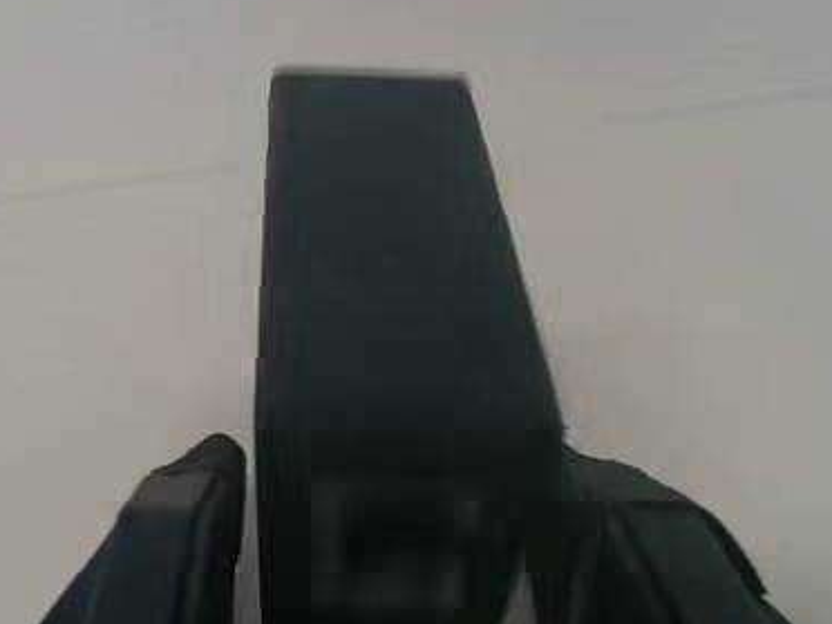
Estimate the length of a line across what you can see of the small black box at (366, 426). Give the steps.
Physical size ≈ 2.5 cm
Opposite edges: (258, 426), (560, 426)
Apparent size = 560 − 258 = 302 px
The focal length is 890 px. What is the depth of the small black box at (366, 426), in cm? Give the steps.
Depth = focal length × physical size / apparent size = 890 × 2.5 / 302 = 7.4 cm
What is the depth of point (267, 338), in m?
0.081
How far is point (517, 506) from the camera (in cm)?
7.7
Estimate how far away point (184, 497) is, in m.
0.085
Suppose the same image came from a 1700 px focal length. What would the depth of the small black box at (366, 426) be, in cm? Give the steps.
Depth = focal length × physical size / apparent size = 1700 × 2.5 / 302 = 14.1 cm
